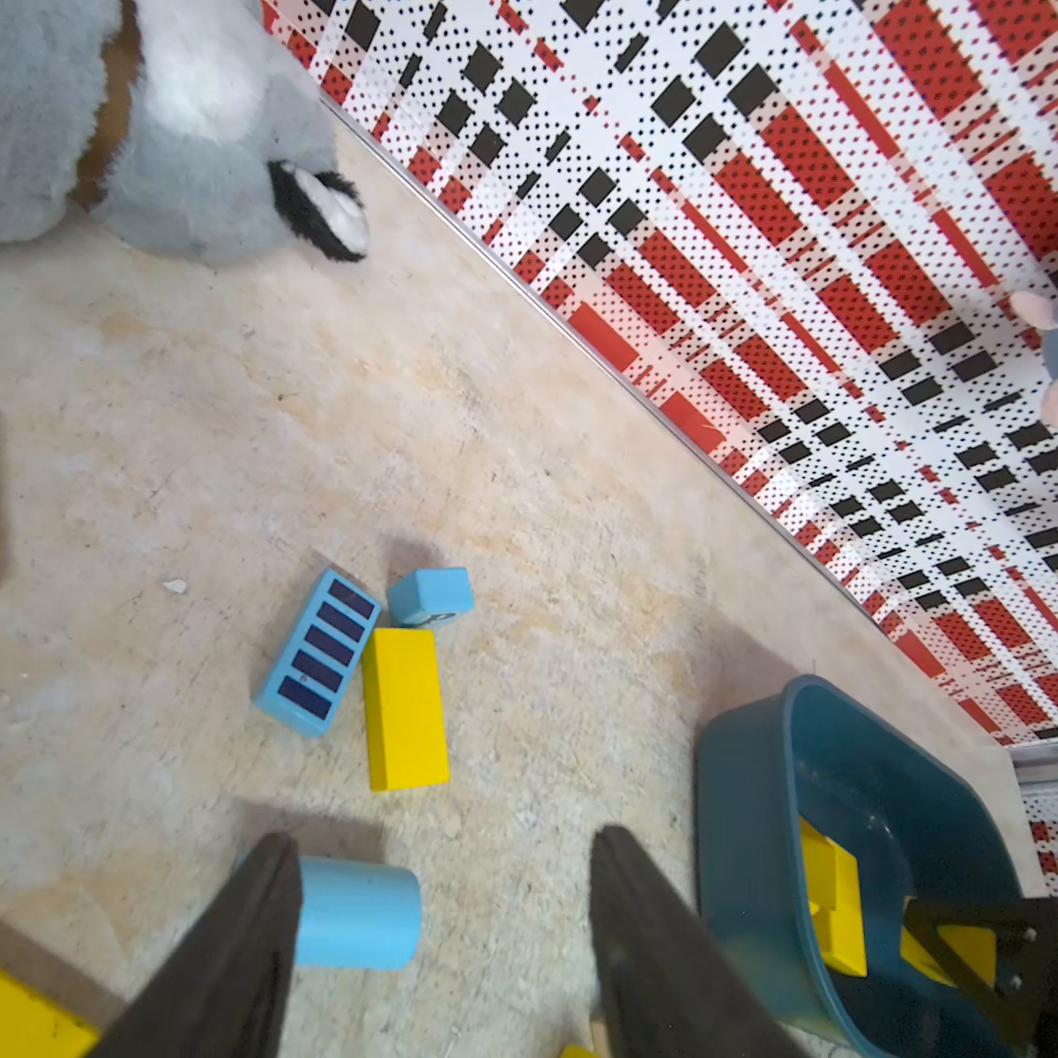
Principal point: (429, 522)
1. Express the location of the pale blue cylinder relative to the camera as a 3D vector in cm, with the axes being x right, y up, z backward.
[-2.7, -12.3, -19.3]
